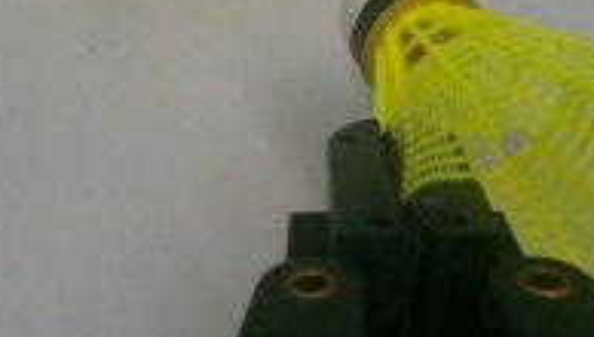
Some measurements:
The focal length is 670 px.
At what distance from the camera does the yellow shuttlecock at (543, 124) appear? 13.5 cm
In this photo, does pixel (396, 317) lie less than 10 cm from the point the shot was taken from? Return a boolean. true
How far off is pixel (274, 314) from whoever took this picture? 6.8 cm
I need the actual distance from pixel (396, 317) to the yellow shuttlecock at (543, 124), not the on-screen one. 7.3 cm
Need depth of pixel (16, 295) from the camera. 14.0 cm
